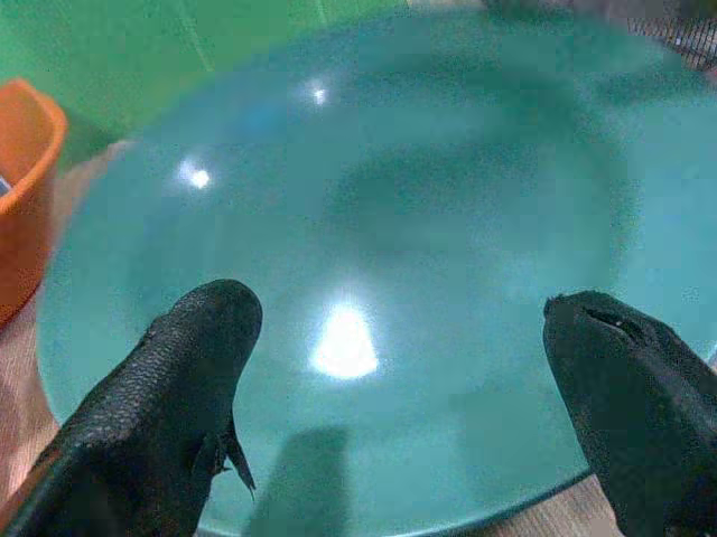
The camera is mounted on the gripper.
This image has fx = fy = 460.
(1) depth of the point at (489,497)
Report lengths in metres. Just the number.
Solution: 0.090
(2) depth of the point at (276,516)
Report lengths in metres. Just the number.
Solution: 0.100
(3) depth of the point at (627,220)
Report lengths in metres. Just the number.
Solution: 0.126
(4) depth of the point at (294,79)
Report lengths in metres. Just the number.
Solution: 0.214
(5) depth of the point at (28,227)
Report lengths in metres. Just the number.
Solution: 0.183
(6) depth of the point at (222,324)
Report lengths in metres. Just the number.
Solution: 0.083
